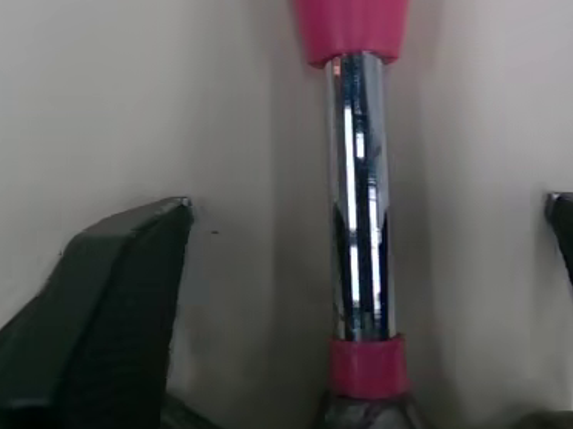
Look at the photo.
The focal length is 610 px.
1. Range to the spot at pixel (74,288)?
About 6.8 centimeters.
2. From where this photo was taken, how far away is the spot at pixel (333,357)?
About 9.0 centimeters.
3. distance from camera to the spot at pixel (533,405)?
About 10.0 centimeters.
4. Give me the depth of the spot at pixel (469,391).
About 10.1 centimeters.
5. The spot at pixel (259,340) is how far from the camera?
About 10.1 centimeters.
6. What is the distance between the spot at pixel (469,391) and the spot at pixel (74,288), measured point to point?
About 6.6 centimeters.
